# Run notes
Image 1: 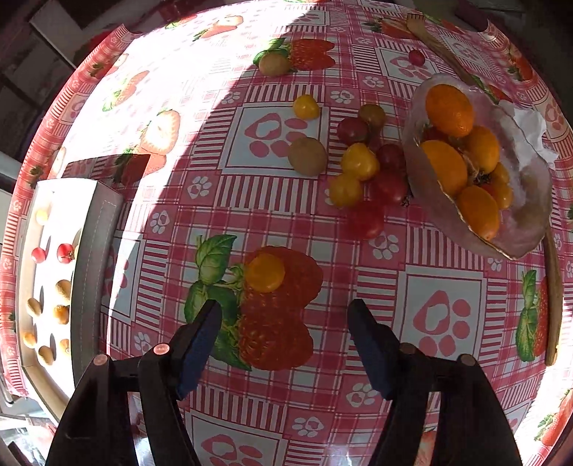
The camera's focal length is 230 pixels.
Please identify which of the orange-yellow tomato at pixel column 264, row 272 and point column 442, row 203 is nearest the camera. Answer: Point column 442, row 203
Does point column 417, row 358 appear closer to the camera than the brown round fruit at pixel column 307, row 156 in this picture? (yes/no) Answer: Yes
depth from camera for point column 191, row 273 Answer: 13.9 cm
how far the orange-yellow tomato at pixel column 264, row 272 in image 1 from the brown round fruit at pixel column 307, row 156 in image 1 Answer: 7.1 cm
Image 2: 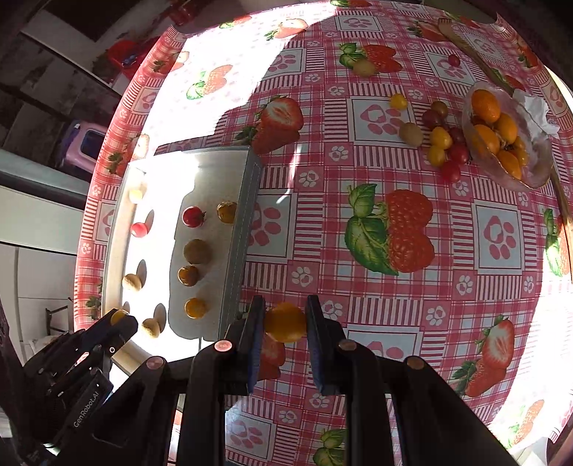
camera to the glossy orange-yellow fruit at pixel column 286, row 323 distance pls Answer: 10.8 cm
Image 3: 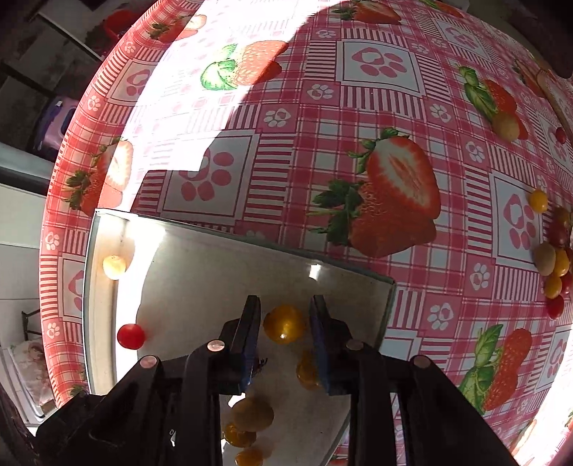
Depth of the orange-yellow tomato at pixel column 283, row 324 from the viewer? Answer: 10.9 cm
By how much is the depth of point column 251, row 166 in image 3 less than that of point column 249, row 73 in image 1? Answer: 3.3 cm
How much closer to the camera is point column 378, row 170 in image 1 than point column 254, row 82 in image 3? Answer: 3.6 cm
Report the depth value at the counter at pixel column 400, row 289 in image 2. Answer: 17.6 cm
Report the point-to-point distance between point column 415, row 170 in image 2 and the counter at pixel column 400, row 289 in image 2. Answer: 11.4 cm
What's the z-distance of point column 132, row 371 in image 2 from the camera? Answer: 21.0 cm
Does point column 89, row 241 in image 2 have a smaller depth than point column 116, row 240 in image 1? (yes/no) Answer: No
